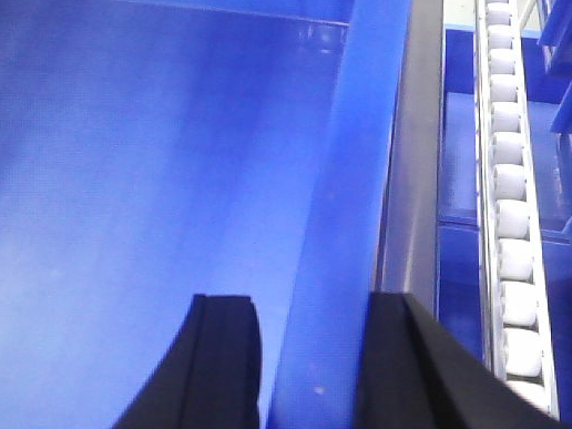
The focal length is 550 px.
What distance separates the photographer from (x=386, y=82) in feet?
0.54

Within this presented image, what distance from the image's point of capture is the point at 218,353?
0.311ft

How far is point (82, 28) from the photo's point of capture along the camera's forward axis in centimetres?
36.3

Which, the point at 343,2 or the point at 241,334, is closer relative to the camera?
the point at 241,334

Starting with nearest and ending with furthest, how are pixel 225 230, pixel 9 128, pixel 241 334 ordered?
pixel 241 334 → pixel 225 230 → pixel 9 128

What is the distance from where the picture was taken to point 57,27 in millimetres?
367

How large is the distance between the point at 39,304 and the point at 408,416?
0.813 feet

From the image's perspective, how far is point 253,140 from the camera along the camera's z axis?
0.32 metres

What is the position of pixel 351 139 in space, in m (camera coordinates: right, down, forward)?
(0.019, -0.021, 0.153)

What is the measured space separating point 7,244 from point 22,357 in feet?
0.21

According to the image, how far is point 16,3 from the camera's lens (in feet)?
1.26

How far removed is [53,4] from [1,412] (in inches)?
10.41

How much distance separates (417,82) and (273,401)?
0.980 ft

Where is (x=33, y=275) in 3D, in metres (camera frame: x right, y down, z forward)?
(-0.130, 0.031, 0.290)

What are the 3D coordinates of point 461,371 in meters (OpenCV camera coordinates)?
(0.027, 0.024, 0.086)

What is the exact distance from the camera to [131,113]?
327 mm

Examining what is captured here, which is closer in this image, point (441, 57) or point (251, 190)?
point (251, 190)

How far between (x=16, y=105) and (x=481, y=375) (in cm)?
34.0

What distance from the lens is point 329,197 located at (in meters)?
0.14

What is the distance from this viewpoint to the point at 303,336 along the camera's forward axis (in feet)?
0.36

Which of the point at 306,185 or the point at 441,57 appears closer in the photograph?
the point at 306,185

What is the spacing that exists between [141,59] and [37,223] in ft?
0.39

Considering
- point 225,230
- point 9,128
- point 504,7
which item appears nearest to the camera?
point 225,230
